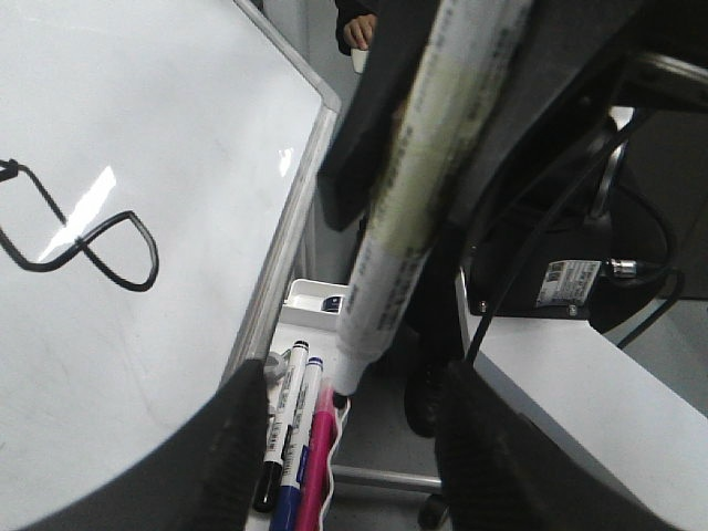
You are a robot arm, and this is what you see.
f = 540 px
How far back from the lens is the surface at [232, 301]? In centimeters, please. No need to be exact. about 30 cm
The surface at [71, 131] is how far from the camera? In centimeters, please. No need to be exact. about 26 cm
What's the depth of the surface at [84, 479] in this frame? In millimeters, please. about 199 mm
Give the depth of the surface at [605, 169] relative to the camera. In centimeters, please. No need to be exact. about 35 cm
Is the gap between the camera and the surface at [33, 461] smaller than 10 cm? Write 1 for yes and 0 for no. 0
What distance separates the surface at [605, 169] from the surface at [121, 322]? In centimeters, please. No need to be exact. about 29 cm
